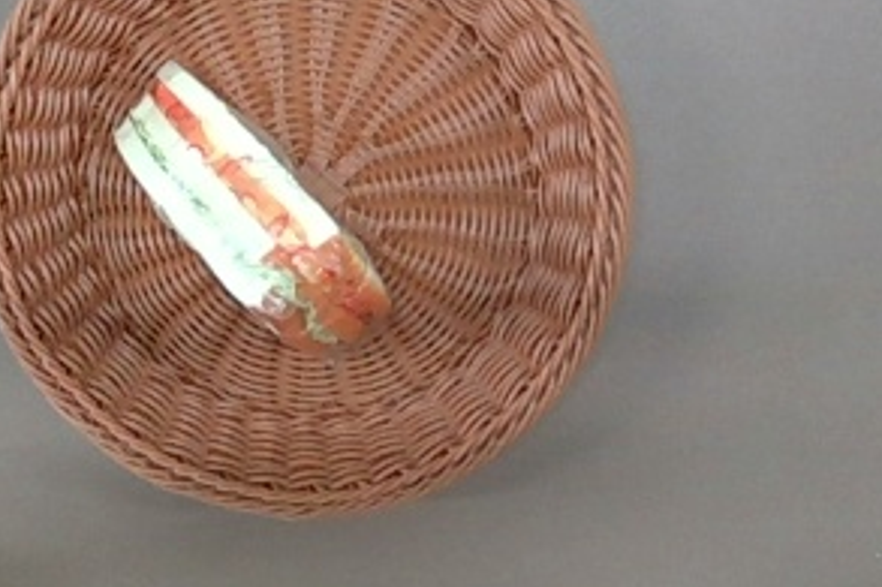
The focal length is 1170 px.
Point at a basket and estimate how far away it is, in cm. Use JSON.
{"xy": [450, 34], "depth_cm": 54.4}
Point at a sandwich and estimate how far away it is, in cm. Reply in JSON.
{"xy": [248, 212], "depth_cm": 46.6}
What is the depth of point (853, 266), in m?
0.578
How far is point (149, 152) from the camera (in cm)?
51.4
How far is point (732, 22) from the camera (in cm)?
55.3
